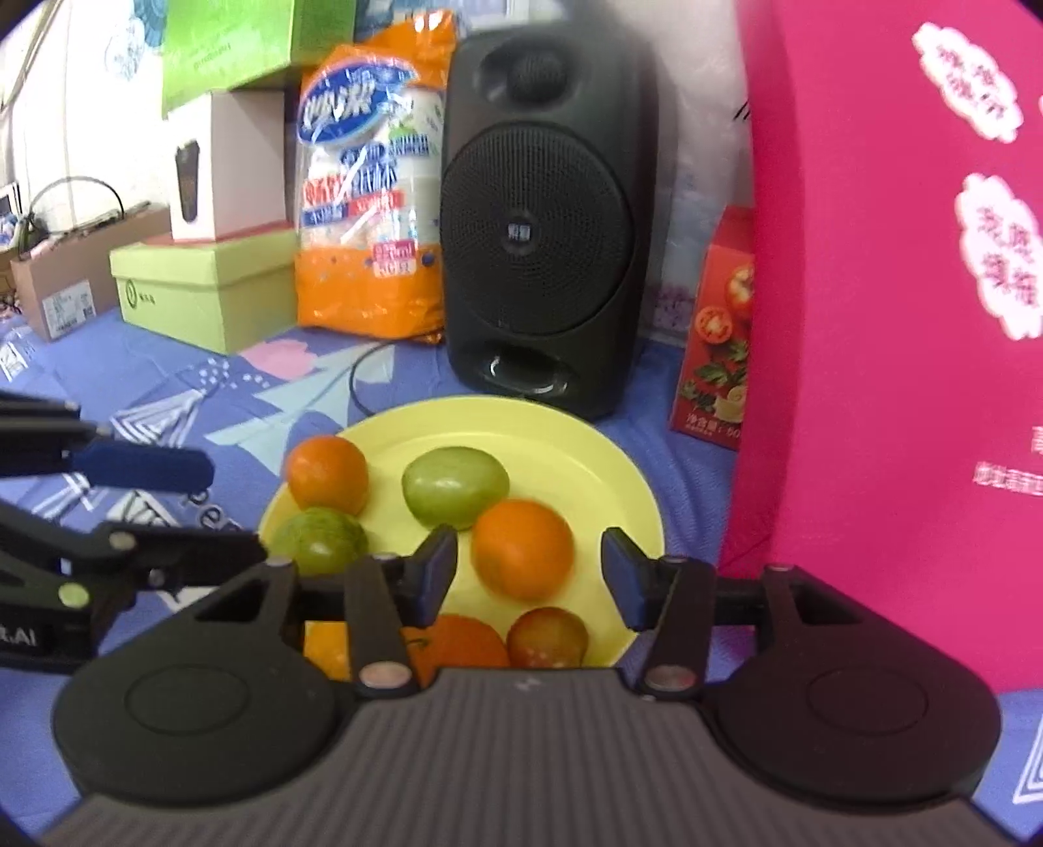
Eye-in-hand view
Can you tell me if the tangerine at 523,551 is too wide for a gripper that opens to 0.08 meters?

No.

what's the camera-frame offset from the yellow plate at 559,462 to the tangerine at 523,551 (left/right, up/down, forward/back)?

0.019 meters to the left, 0.026 meters down, 0.073 meters back.

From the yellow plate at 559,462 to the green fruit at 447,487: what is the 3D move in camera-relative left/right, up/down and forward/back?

0.051 meters to the left, 0.006 meters down, 0.044 meters back.

